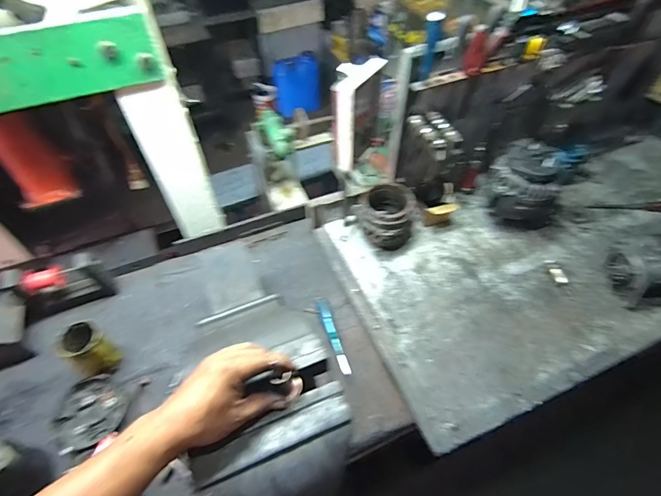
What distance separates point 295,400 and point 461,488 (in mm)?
1810

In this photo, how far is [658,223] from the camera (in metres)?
0.960

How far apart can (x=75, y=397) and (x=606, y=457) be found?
2110 mm

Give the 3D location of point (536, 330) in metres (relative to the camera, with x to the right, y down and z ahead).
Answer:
(0.440, 0.176, 0.790)

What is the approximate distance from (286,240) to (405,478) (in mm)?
992

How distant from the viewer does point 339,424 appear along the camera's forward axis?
0.451 meters

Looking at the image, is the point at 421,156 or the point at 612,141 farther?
the point at 612,141

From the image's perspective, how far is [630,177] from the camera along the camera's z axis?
1.089 metres

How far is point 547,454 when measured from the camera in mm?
1877

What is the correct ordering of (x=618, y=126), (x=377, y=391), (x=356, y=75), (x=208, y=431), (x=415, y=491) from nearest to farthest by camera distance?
(x=208, y=431) → (x=356, y=75) → (x=377, y=391) → (x=618, y=126) → (x=415, y=491)

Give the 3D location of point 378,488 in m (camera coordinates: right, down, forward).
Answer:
(0.173, 0.864, 1.329)

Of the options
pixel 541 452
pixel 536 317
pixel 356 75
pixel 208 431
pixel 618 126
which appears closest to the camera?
pixel 208 431

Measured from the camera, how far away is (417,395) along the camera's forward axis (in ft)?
2.345

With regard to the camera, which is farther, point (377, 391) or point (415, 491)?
point (415, 491)

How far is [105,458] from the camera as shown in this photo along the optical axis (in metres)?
0.371

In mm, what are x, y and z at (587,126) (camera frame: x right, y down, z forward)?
(781, -370, 1122)

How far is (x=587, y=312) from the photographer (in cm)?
80.4

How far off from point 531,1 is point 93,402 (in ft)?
4.013

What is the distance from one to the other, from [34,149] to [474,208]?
3.867ft

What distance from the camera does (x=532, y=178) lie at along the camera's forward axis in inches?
33.34

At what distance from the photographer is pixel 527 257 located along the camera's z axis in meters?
0.906

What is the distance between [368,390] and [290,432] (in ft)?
1.033
